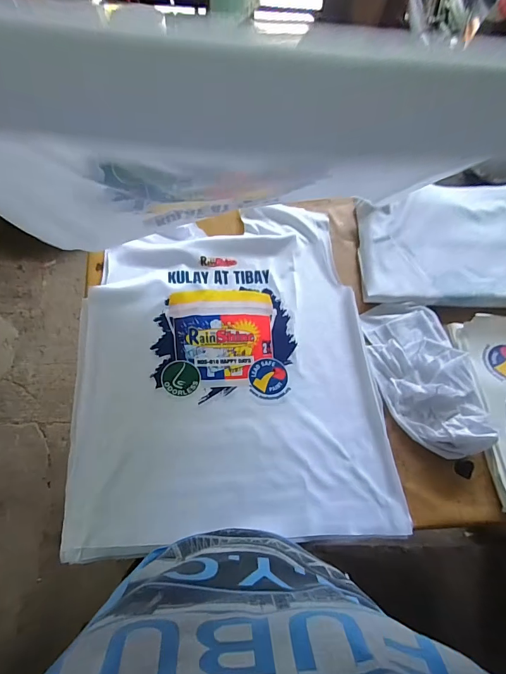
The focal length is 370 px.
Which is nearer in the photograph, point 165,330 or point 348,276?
point 165,330

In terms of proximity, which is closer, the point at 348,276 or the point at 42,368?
the point at 348,276

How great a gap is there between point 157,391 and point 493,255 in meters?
0.766

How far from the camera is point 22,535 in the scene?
1086 millimetres

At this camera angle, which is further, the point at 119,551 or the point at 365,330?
the point at 365,330

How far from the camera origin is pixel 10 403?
54.46 inches

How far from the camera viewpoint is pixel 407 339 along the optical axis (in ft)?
2.448

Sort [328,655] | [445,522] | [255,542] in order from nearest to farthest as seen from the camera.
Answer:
[328,655], [255,542], [445,522]

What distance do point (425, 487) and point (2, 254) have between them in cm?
196.2

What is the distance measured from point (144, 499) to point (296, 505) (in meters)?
0.252

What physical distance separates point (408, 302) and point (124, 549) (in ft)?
2.302

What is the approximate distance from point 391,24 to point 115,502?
1759 millimetres

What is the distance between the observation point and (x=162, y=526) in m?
0.559

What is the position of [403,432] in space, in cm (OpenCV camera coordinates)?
(26.5, 17.6, 66.2)

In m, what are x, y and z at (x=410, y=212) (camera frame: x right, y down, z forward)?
(0.345, -0.264, 0.903)

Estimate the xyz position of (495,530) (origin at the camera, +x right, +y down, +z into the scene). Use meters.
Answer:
(0.802, 0.650, 1.205)

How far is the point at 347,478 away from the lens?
1.994 ft

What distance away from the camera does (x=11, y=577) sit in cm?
101.3

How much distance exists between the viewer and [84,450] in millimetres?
584

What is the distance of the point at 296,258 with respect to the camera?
839 millimetres

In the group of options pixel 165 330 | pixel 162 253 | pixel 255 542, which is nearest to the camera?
pixel 255 542

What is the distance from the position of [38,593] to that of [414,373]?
1253 millimetres

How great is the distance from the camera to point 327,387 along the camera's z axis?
2.273ft
